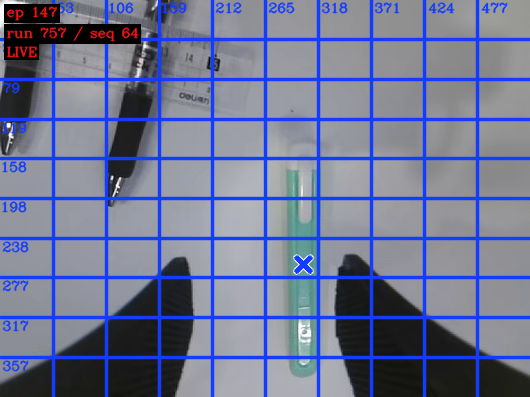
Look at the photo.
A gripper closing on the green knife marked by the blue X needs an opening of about 1.5 cm.
